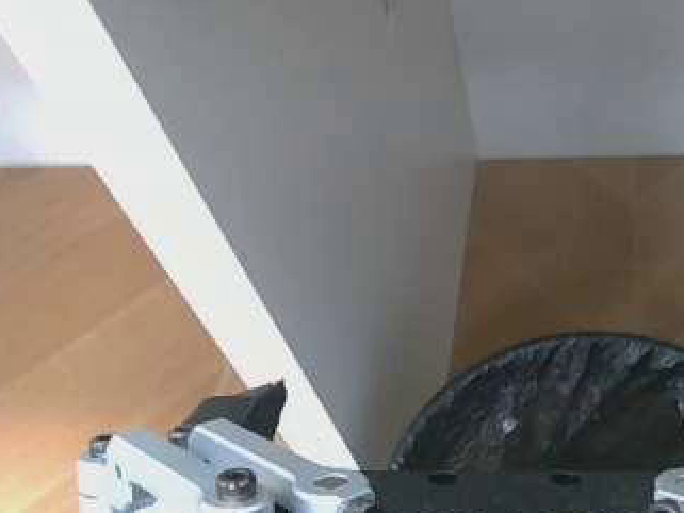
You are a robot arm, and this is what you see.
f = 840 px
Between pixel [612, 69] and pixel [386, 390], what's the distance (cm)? 45.5 cm
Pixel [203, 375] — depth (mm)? 899 mm
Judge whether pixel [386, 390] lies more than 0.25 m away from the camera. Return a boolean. true
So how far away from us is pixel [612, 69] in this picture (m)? 0.851 m
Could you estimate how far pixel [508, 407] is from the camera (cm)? 53.6 cm
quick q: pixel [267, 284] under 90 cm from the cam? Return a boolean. true
